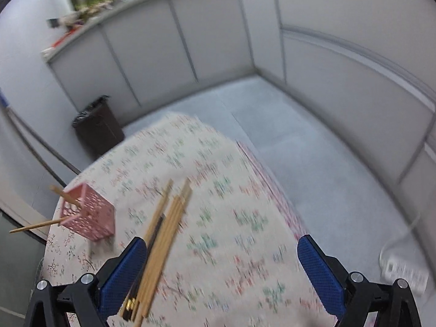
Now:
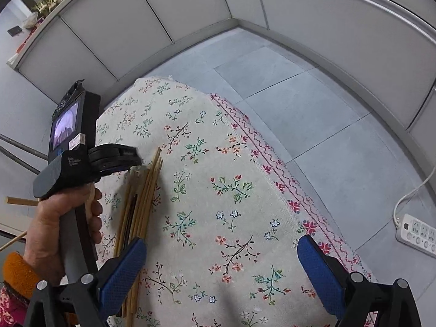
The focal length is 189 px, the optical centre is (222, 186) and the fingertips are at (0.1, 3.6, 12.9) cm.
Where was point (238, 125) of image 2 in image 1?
[258, 172]
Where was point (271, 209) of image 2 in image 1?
[280, 239]
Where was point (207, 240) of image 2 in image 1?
[226, 258]
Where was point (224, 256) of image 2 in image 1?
[239, 272]
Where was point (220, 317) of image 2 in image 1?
[230, 323]
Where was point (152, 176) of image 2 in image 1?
[180, 202]
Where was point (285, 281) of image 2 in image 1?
[287, 294]
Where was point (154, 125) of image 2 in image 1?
[185, 158]
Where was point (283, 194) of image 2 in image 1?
[290, 228]
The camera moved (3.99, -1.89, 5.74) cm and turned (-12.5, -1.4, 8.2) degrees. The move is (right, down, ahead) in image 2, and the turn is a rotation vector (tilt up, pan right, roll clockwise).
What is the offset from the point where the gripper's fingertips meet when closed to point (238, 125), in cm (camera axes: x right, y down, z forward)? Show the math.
Same point in image 1: (258, 172)
Lens distortion: small
Without the rotation = (258, 172) rotated by (12.5, 1.4, -8.2) degrees = (259, 123)
Parallax in x = 259 - 238 = 21 px
Pixels from centre = 259 - 222 = 37 px
Depth = (focal length · move right - pixels from centre · move ahead) / parallax = (189 · 3.99 - 37 · 5.74) / 21 = (754.11 - 212.38) / 21 = 541.73 / 21 = 25.8 cm
Right of the camera ≈ 2.4 cm
Down from the camera ≈ -8.6 cm
Offset = (right, down, depth) - fingertips = (2.4, -8.6, 25.8) - (0.1, 3.6, 12.9) = (2.3, -12.2, 12.9) cm
Between the fingers? no
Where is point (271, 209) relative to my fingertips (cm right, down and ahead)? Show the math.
Same point in image 1: (280, 239)
Lens distortion: too large to triangulate
Depth ≈ 19.2 cm
Right of the camera ≈ 5.1 cm
Down from the camera ≈ 2.5 cm
Offset = (right, down, depth) - fingertips = (5.1, 2.5, 19.2) - (0.1, 3.6, 12.9) = (5.0, -1.1, 6.3) cm
Between the fingers? no
